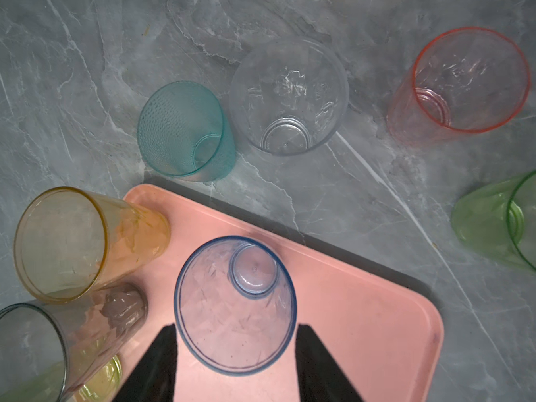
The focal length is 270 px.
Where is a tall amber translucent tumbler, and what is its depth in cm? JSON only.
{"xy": [85, 236], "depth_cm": 20.8}
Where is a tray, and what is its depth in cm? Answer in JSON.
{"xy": [379, 327], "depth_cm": 28.4}
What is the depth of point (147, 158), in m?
0.230
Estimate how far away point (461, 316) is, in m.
0.274
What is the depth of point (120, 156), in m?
0.366
